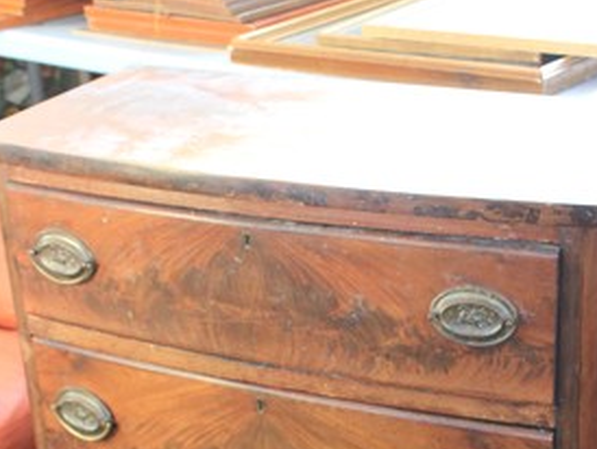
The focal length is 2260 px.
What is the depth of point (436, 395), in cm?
279.9
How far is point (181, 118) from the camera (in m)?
3.00
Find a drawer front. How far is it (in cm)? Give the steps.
Location: (295, 297)
Endpoints: (11, 249), (552, 336)
Apparent size = √((552 - 11)² + (336 - 249)²) = 548 px
Actual size ≈ 68.5 cm
Depth = focal length · actual size / apparent size = 2260 · 68.5 / 548 = 282.5 cm
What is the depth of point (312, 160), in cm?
281.3
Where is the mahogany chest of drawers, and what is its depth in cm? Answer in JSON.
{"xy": [358, 410], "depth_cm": 286.3}
